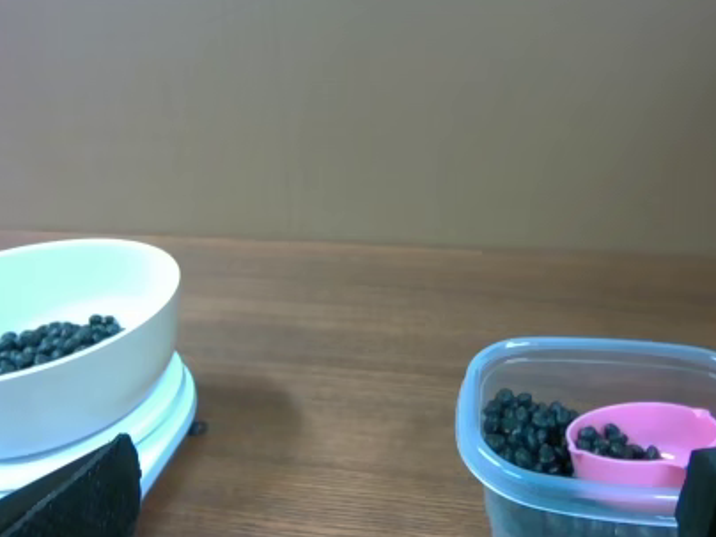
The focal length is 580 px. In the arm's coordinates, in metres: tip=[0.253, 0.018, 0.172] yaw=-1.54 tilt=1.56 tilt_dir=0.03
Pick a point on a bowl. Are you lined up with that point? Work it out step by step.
Bowl: pixel (18, 344)
Going straight down, the gripper lands: below the image
Gap right in the image ≈ -0.248 m
Gap up in the image ≈ 0.223 m
Image right, in the arm's axes = (cos(yaw), sin(yaw)) = (cos(-1.54), sin(-1.54)) = (0.031, -1.000)
Image up, in the arm's axes = (-sin(yaw), cos(yaw)) = (1.000, 0.031)
Move = gap right × image right + gap up × image up = -0.248 × (0.031, -1.000) + 0.223 × (1.000, 0.031) = (0.215, 0.255) m
New position = tip + move = (0.253, 0.018) + (0.215, 0.255) = (0.468, 0.273) m
Length of the move = √(0.215² + 0.255²) = 0.334 m
Lined up (within 0.02 m)? 0.334 ≥ 0.02, so no
